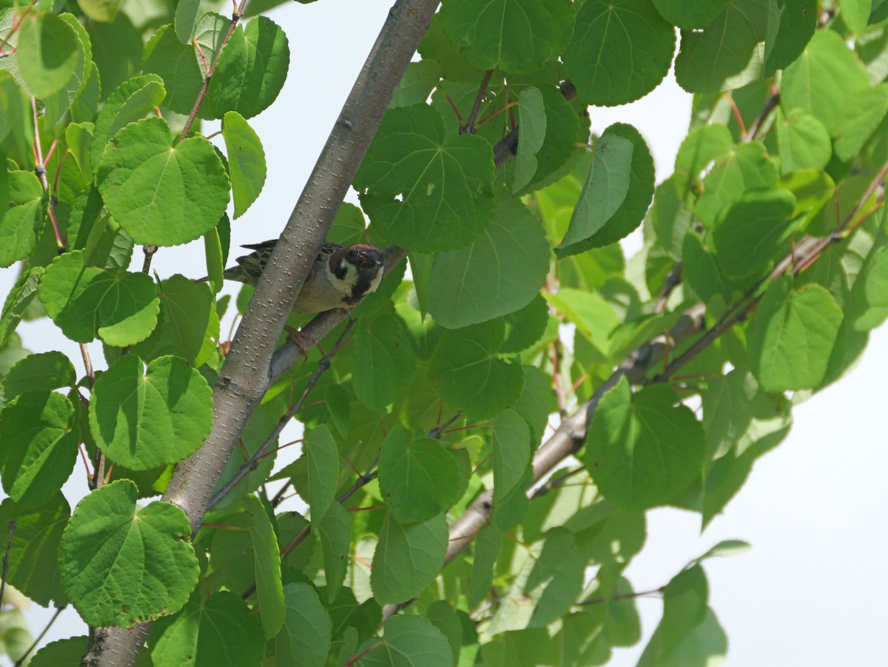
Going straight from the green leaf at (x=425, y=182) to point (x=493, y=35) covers 97 mm.
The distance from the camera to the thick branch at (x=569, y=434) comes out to 1073 mm.
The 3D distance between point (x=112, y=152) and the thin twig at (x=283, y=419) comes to 199 mm.
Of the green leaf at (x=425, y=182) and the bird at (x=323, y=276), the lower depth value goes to the green leaf.
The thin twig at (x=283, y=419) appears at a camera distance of 869 mm.
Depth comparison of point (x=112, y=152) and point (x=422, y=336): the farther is point (x=422, y=336).
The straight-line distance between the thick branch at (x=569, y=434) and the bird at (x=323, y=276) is 229 mm.
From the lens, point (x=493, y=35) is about 828 mm away.
